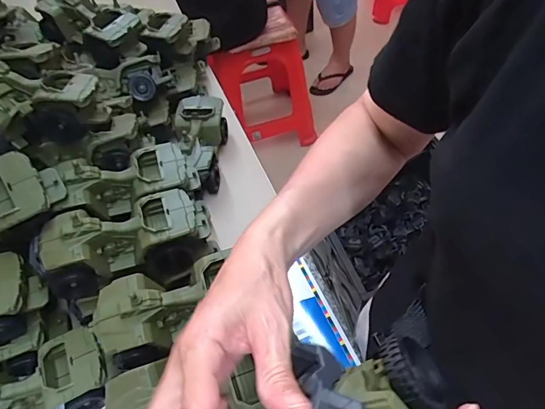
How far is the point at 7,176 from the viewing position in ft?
1.566

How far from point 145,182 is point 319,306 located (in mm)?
273

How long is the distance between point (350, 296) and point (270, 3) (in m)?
1.009

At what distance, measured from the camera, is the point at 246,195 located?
804 mm

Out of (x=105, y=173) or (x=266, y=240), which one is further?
(x=105, y=173)

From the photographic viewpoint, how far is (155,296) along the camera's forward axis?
0.430 meters

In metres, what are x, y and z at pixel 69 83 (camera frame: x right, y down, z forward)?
(-0.263, -0.156, 0.574)

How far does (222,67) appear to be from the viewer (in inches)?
53.64

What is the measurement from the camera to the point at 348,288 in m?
1.111

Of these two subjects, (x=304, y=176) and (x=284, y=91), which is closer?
(x=304, y=176)

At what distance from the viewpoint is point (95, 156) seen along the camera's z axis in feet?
1.955

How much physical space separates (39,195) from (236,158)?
36.9cm

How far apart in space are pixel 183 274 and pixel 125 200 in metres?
0.131

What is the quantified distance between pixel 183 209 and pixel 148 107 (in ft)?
0.958

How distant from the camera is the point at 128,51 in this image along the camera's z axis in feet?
2.330

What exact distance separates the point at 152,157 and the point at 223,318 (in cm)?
39.8

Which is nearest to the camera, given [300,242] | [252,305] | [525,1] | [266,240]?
[525,1]

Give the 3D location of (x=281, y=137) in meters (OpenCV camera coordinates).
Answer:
(0.037, -0.259, 1.690)

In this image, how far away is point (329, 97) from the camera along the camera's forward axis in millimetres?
1938

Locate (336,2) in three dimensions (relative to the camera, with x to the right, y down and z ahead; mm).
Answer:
(231, -725, 1579)

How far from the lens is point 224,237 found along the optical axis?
0.775 meters

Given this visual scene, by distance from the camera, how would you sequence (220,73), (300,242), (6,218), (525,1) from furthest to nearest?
1. (220,73)
2. (6,218)
3. (300,242)
4. (525,1)

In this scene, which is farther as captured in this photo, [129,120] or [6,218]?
[129,120]
